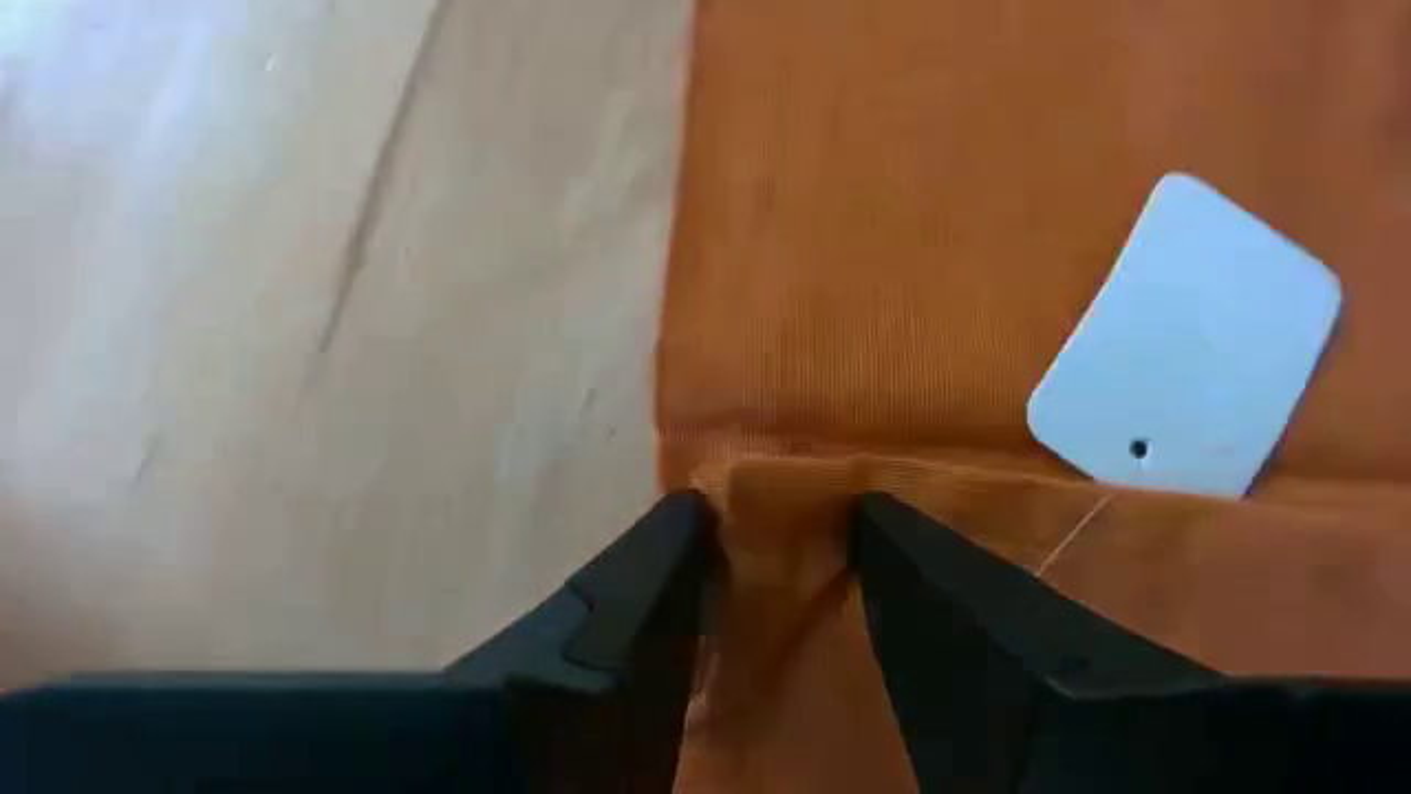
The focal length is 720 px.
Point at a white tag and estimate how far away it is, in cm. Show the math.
Location: (1189, 338)
Edge pixels: (1095, 298), (1290, 414)
Apparent size = √((1290 − 1095)² + (414 − 298)²) = 227 px
True size ≈ 3.6 cm
Depth = focal length × true size / apparent size = 720 × 3.6 / 227 = 11.4 cm
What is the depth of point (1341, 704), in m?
0.034
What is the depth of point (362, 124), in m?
0.119
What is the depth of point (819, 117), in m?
0.120
